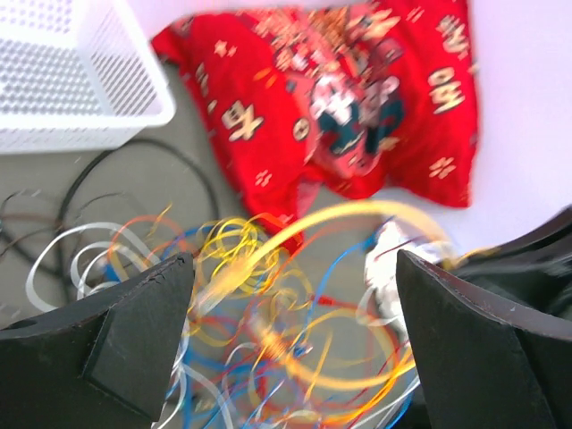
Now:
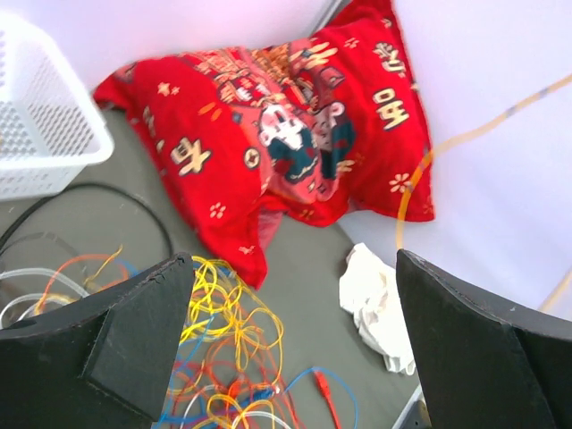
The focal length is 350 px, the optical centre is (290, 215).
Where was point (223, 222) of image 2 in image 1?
[267, 189]
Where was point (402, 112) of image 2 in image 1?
[456, 96]
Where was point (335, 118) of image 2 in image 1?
[387, 95]
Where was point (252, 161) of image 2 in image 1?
[301, 132]
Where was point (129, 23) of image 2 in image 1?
out of view
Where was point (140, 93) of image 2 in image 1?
[196, 49]
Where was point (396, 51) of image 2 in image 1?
[462, 26]
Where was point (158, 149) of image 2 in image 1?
[209, 110]
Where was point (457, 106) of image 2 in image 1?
[515, 95]
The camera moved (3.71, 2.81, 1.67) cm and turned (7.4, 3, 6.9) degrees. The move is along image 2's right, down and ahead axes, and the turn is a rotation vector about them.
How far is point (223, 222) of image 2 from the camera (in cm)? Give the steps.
In image 1: (267, 189)
Lens distortion: small
Without the rotation = (267, 189) rotated by (-7.4, -3, -6.9) degrees = (248, 238)
Parallax in x = 248 - 223 = 25 px
Pixels from centre = 248 - 290 = -42 px
Depth = (focal length * move right - pixels from centre * move ahead) / parallax = (350 * 3.71 - (-42) * 1.67) / 25 = (1298.5 - (-70.14)) / 25 = 1368.64 / 25 = 54.7 cm
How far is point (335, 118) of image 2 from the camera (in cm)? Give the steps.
In image 1: (387, 95)
Lens distortion: small
Without the rotation = (387, 95) rotated by (-7.4, -3, -6.9) degrees = (353, 136)
Parallax in x = 353 - 335 = 18 px
Pixels from centre = 353 - 290 = 63 px
Depth = (focal length * move right - pixels from centre * move ahead) / parallax = (350 * 3.71 - 63 * 1.67) / 18 = (1298.5 - 105.21) / 18 = 1193.29 / 18 = 66.3 cm
